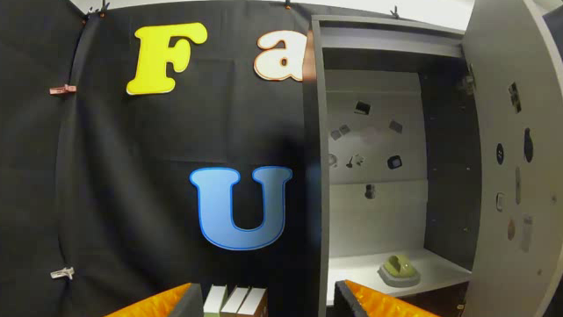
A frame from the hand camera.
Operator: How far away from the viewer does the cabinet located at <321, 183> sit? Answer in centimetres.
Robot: 48.5 centimetres.
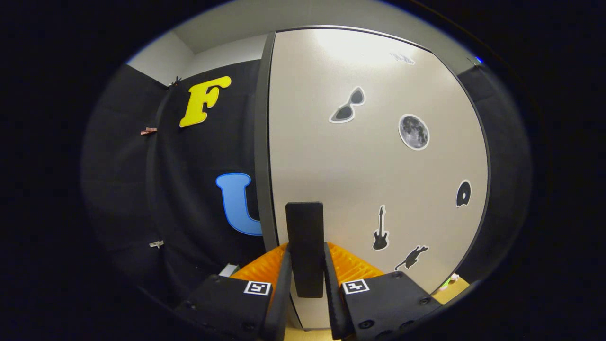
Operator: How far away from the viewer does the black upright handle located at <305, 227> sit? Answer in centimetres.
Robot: 11.8 centimetres.
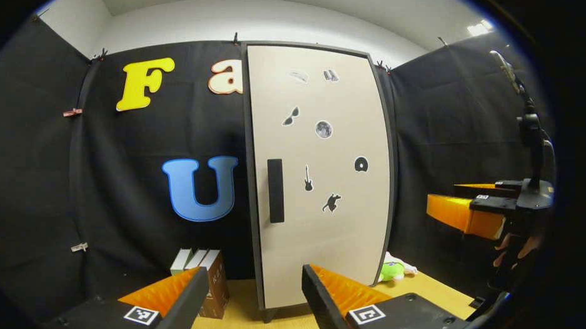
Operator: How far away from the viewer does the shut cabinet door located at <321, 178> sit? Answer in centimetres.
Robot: 45.8 centimetres.
